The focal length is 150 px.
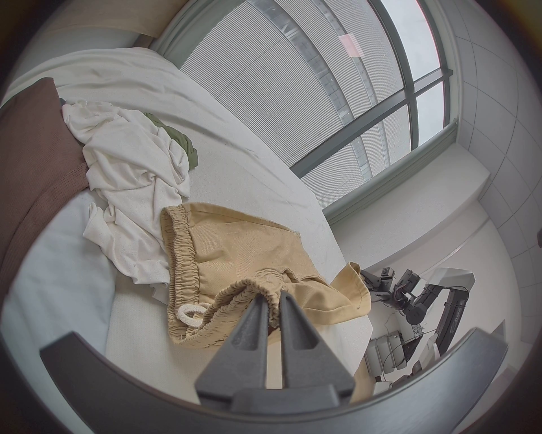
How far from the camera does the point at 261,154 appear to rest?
0.769 metres

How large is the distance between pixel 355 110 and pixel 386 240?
1.545 meters

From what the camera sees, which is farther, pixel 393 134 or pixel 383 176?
pixel 383 176

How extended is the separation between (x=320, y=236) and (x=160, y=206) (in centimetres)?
81.5

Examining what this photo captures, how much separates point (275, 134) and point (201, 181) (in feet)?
3.651

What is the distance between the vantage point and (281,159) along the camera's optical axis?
1.390 m

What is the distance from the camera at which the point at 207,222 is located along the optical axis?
0.224m

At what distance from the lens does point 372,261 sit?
5.182 feet

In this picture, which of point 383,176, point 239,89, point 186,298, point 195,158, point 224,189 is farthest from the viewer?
point 383,176

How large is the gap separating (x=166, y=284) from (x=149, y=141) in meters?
0.212

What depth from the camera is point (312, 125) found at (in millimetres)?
1172

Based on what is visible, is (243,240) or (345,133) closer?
(243,240)

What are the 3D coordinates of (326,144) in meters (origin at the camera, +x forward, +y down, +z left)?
(1.294, -0.715, -0.558)

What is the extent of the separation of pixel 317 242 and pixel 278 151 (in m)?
0.975

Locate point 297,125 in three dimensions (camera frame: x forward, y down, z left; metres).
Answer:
(1.147, -0.816, -0.240)

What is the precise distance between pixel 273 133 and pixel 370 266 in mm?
1889

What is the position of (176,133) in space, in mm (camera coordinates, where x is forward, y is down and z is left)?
(246, -175, 196)

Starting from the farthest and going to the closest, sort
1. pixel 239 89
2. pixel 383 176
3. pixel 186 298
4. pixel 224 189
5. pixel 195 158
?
1. pixel 383 176
2. pixel 239 89
3. pixel 224 189
4. pixel 195 158
5. pixel 186 298

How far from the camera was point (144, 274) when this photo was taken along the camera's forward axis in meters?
0.117

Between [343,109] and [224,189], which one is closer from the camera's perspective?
[224,189]

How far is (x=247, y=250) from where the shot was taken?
11.39 inches

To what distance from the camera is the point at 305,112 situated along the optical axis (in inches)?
42.03

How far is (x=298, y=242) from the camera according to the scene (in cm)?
51.7
